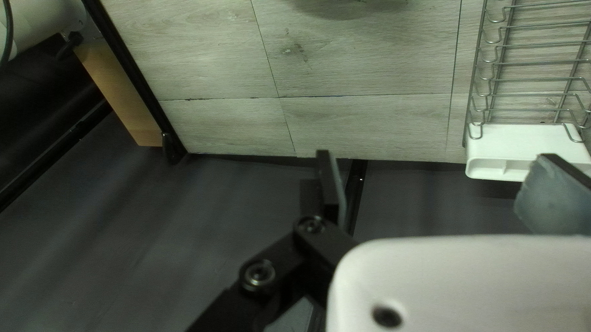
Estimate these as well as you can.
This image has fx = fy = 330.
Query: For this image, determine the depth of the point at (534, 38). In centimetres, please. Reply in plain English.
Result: That's 45.2 cm.
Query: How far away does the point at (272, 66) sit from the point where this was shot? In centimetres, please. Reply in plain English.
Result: Approximately 60.6 cm.
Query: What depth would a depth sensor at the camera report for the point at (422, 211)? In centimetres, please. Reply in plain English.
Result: The depth is 64.8 cm.
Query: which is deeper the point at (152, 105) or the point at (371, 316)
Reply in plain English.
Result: The point at (152, 105), by depth.
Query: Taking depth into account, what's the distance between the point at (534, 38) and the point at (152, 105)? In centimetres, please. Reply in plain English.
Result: ~72.0 cm
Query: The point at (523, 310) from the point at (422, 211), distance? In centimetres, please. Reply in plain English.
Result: About 62.1 cm, straight-line.
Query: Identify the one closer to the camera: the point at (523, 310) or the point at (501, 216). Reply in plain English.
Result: I'd say the point at (523, 310).
